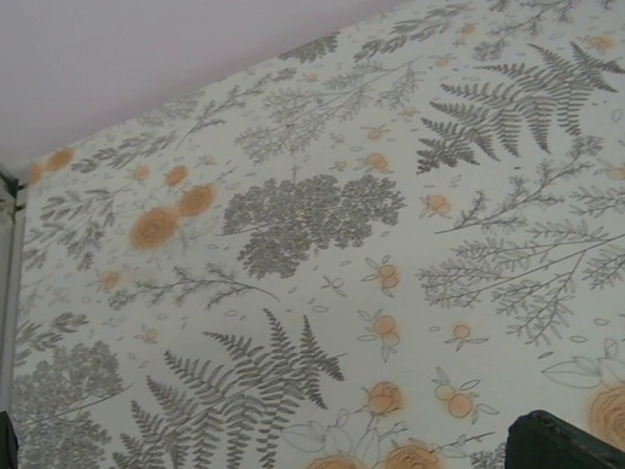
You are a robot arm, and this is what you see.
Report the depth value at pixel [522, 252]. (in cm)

approx. 32.4 cm

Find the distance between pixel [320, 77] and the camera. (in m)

approx. 0.460 m

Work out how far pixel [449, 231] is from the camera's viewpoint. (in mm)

approx. 343 mm

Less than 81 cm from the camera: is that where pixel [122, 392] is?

yes

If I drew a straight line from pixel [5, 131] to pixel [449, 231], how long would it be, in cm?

approx. 41.9 cm

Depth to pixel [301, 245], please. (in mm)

approx. 361 mm

